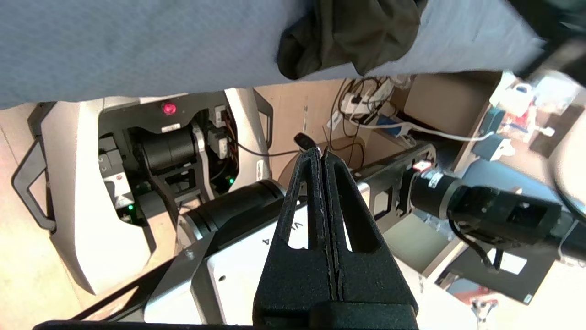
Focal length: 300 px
From where this photo was taken, how far away is the spot at pixel (506,112), in millimeters? Approximately 1226 mm.
what depth is the spot at pixel (320,132) at
In millimeters, please. Approximately 1388 mm.
Could you estimate how far the spot at pixel (529,268) is from the camera, in millimeters? Approximately 876 mm.
Is the separation between the spot at pixel (541,147) and the camera under 2900 mm? Yes.
